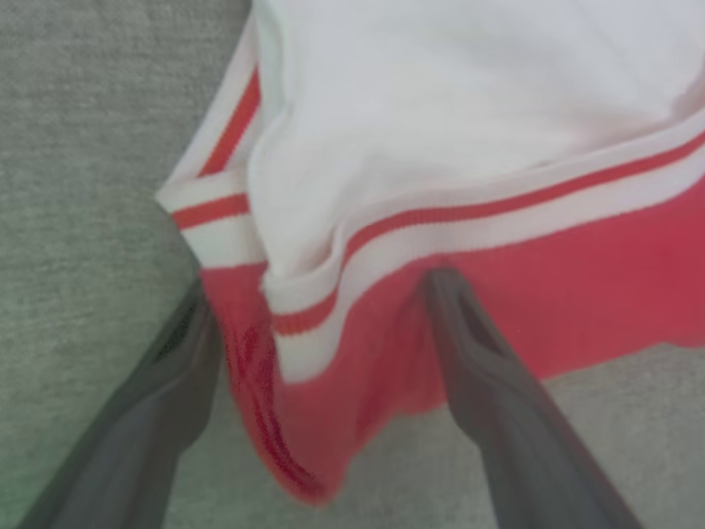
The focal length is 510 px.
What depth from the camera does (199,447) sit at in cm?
9.8

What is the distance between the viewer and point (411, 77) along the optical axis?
0.100m

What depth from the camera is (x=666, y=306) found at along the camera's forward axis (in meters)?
0.128

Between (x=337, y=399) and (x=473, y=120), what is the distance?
6.3 centimetres

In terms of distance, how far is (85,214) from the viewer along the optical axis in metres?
0.092

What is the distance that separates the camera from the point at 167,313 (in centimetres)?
9.6

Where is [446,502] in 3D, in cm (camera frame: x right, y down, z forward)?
(2.2, 5.5, 11.8)

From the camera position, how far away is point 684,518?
14.1 cm

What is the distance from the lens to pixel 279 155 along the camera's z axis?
9.2 centimetres

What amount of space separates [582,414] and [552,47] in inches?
3.46

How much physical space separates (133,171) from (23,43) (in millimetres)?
30

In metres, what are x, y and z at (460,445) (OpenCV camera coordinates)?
(0.025, 0.041, 0.118)

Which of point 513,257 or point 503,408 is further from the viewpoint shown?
point 513,257

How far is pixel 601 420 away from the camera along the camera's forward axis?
0.130 m

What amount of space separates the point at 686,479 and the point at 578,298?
0.070m

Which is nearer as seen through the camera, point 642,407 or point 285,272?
point 285,272

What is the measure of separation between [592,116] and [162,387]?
10.1 cm

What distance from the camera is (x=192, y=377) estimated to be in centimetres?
8.1

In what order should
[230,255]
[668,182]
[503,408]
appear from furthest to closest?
[668,182], [230,255], [503,408]

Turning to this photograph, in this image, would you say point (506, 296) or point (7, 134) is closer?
point (7, 134)

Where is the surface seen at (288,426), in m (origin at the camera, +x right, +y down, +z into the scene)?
(-0.012, 0.031, 0.098)

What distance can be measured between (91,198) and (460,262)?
74 mm

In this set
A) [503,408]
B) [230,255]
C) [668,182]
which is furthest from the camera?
[668,182]
